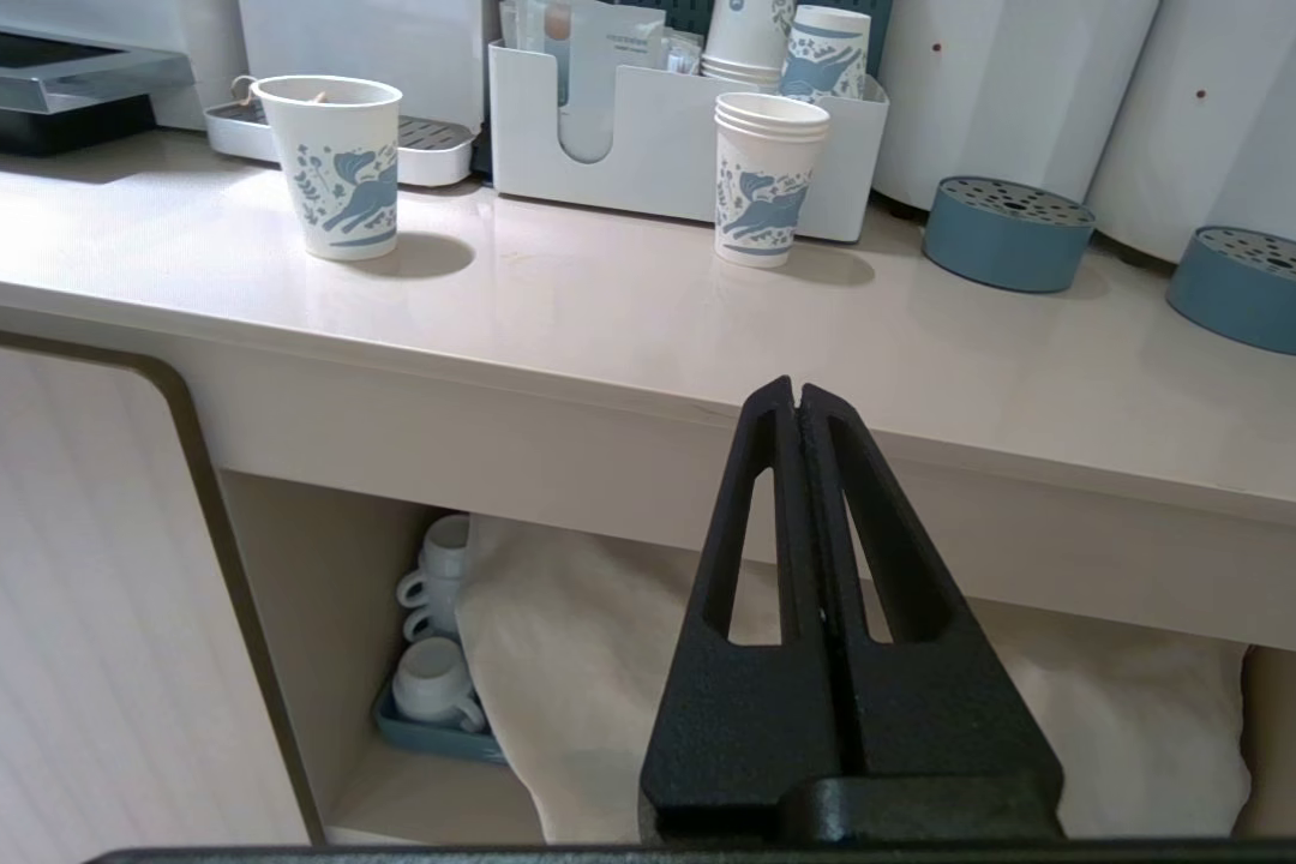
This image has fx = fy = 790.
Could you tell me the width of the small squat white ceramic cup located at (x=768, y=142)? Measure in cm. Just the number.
5.9
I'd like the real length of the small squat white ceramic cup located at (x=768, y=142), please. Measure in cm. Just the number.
11.0
